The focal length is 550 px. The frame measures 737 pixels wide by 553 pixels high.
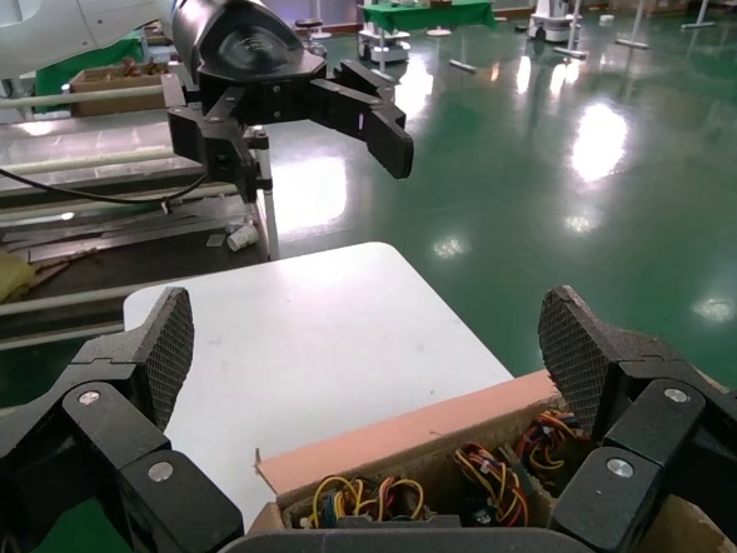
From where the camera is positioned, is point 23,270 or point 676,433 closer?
point 676,433

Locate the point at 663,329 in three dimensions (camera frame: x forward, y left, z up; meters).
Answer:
(2.012, -1.045, -0.189)

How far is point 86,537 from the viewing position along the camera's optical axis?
125.4 centimetres

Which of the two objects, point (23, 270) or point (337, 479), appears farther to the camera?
point (23, 270)

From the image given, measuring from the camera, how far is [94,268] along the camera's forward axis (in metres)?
1.492

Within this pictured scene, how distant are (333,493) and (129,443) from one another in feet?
1.064

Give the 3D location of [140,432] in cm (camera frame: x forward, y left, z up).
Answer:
(8.7, 3.7, -2.6)

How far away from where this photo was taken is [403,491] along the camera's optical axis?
0.409m

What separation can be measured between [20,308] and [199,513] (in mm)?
1567

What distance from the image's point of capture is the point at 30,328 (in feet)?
4.541

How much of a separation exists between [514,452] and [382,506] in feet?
0.429

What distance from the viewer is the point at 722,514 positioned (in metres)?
0.101

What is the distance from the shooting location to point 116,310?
4.763ft

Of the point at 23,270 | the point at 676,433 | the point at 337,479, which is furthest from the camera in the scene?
the point at 23,270

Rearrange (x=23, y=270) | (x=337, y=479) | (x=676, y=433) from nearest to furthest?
(x=676, y=433)
(x=337, y=479)
(x=23, y=270)

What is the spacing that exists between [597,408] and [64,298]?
154.5cm

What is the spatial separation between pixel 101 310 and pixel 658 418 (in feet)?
5.131

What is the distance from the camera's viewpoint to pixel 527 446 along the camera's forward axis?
45.9 cm

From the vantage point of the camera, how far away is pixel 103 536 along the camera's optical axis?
1260mm

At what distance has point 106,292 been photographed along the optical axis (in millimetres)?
1403

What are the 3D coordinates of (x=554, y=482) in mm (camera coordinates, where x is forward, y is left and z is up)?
(462, -153, -170)

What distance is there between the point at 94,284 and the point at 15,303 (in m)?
0.198
